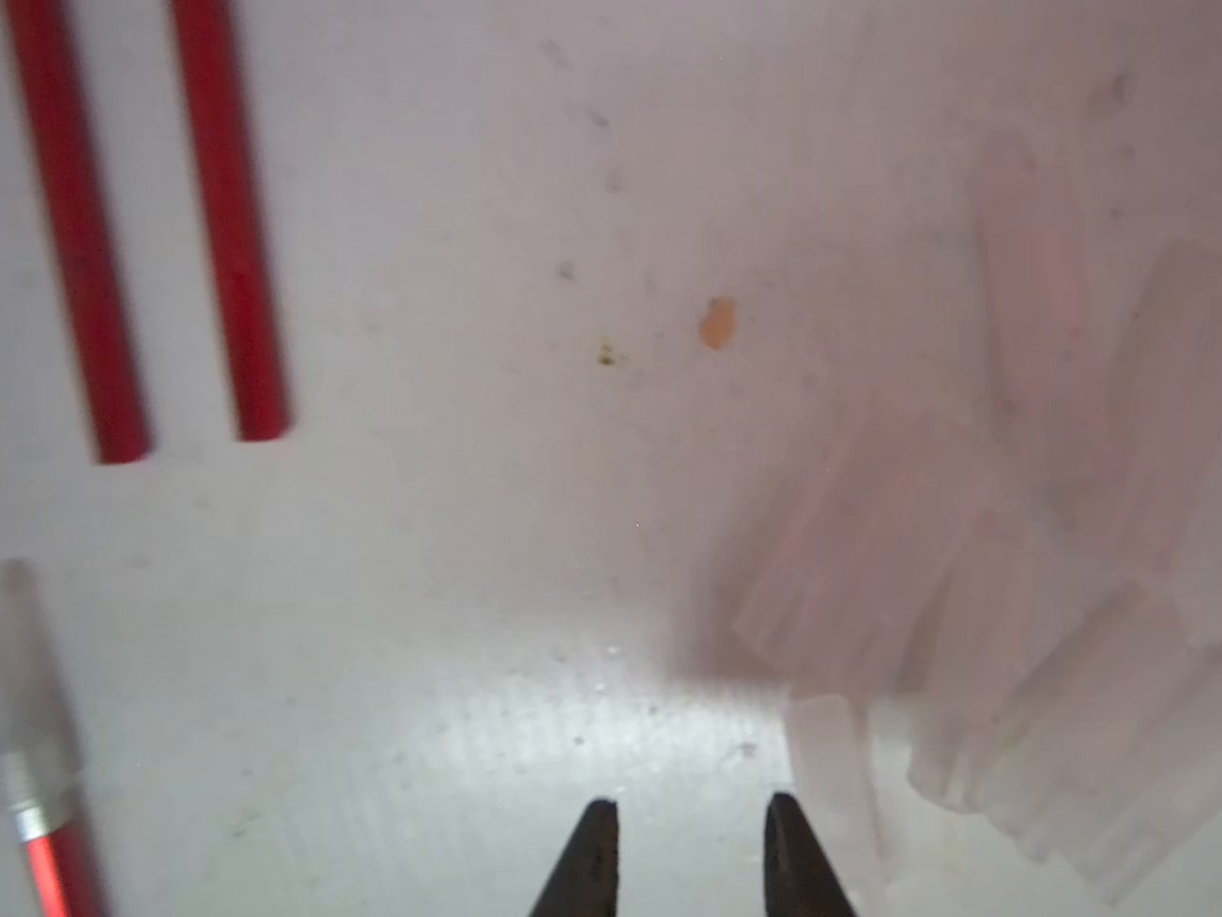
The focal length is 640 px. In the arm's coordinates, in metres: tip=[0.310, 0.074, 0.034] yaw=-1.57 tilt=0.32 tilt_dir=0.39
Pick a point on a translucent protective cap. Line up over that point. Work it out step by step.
Translucent protective cap: at (21, 724)
Going straight down, the gripper lands at: (719, 717)
Gap right in the image ≈ -0.164 m
Gap up in the image ≈ -0.016 m
Image right, in the arm's axes = (cos(yaw), sin(yaw)) = (cos(-1.57), sin(-1.57)) = (0.001, -1.000)
Image up, in the arm's axes = (-sin(yaw), cos(yaw)) = (1.000, 0.001)
Move = gap right × image right + gap up × image up = -0.164 × (0.001, -1.000) + (-0.016) × (1.000, 0.001) = (-0.016, 0.164) m
New position = tip + move = (0.310, 0.074) + (-0.016, 0.164) = (0.294, 0.238) m
Length of the move = √((-0.016)² + 0.164²) = 0.165 m
Lined up before moving (within 0.02 m)? 0.165 ≥ 0.02, so no
